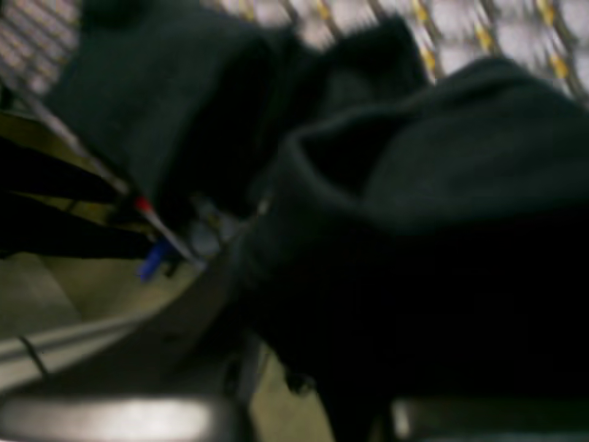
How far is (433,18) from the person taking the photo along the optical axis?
0.595 feet

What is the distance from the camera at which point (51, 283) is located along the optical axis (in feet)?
5.190

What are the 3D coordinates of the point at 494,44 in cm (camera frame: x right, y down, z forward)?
(10.4, -9.2, 16.7)

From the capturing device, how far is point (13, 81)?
0.380m

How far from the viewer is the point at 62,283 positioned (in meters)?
1.598

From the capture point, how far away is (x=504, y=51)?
16.5 centimetres

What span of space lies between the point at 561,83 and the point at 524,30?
0.033 m

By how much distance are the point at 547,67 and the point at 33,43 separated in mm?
458

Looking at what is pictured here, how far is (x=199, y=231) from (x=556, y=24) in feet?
0.804

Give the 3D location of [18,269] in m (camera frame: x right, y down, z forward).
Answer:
(-1.210, 0.212, 1.561)

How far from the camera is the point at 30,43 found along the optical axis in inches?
14.47

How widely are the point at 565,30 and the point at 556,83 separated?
26mm

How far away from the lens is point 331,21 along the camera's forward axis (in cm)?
20.9

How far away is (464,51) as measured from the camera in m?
0.174

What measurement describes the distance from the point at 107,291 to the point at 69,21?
53.09 inches

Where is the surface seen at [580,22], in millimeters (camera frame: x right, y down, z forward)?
(137, -96, 150)

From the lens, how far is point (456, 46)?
0.576ft
